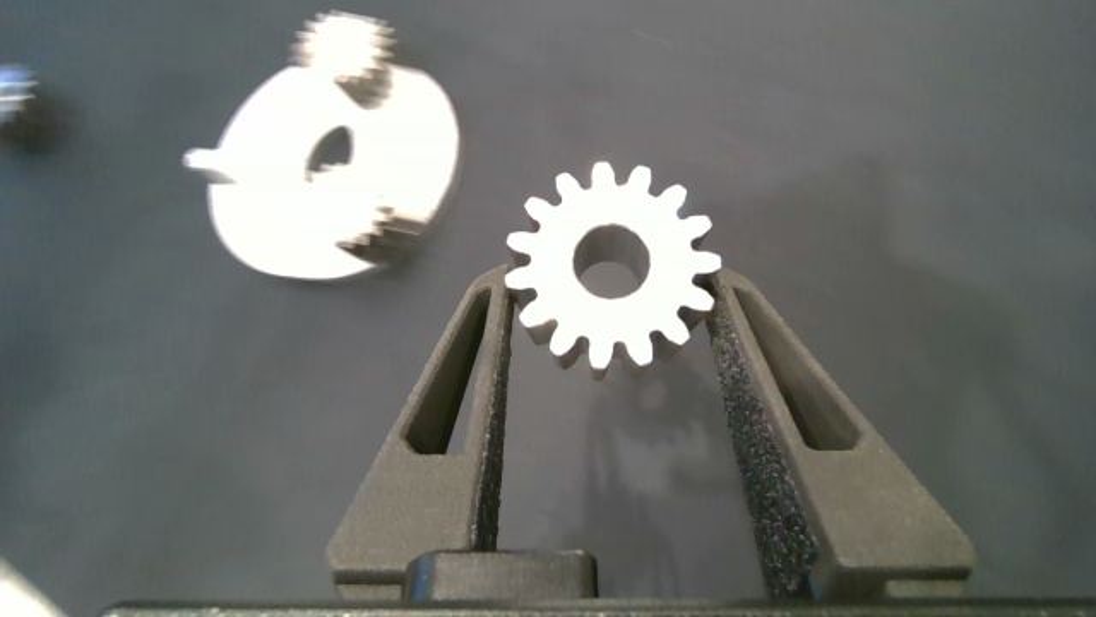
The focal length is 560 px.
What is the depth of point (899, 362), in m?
0.221
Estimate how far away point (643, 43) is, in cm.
29.1
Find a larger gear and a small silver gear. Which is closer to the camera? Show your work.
Larger gear: pixel (610, 223), depth ≈ 11.2 cm
Small silver gear: pixel (345, 41), depth ≈ 30.2 cm
Comparison: 11.2 < 30.2
Closer: larger gear
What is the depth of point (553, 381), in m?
0.255
